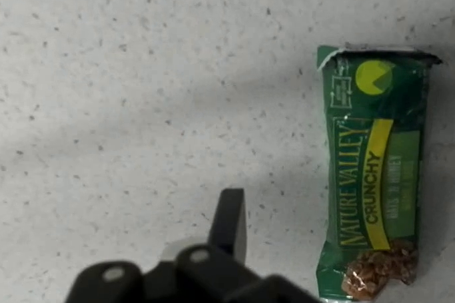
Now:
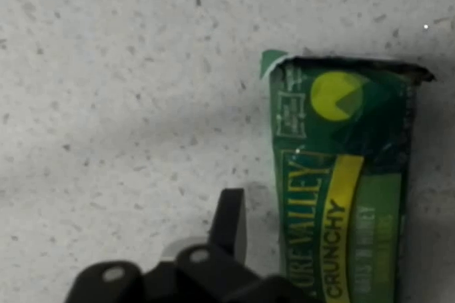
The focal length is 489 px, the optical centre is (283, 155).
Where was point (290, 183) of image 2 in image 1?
[340, 140]
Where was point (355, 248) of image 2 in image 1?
[387, 185]
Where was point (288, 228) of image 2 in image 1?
[339, 173]
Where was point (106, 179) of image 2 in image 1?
[198, 145]
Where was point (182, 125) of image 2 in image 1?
[255, 102]
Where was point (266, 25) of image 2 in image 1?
[317, 27]
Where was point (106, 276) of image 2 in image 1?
on the gripper
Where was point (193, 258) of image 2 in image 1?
on the gripper
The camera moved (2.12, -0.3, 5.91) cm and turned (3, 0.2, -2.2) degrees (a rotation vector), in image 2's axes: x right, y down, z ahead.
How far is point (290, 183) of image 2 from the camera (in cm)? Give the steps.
Match in image 1: (340, 140)
Lens distortion: small
Without the rotation = (340, 140) rotated by (-3, -0.2, 2.2) degrees = (338, 168)
Disparity in x = 338 - 290 = 48 px
Pixels from centre = 338 - 283 = 55 px
Depth = (focal length * move right - pixels from centre * move ahead) / disparity = (489 * 2.12 - 55 * 5.91) / 48 = (1036.68 - 325.05) / 48 = 711.63 / 48 = 14.8 cm
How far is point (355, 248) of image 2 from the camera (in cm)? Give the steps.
Match in image 1: (387, 185)
Lens distortion: small
Without the rotation = (387, 185) rotated by (-3, -0.2, 2.2) degrees = (384, 215)
Disparity in y = 215 - 248 = -33 px
Pixels from centre = 215 - 155 = 60 px
Depth = (focal length * move down - pixels from centre * move ahead) / disparity = (489 * (-0.3) - 60 * 5.91) / (-33) = (-146.7 - 354.6) / (-33) = -501.3 / (-33) = 15.2 cm
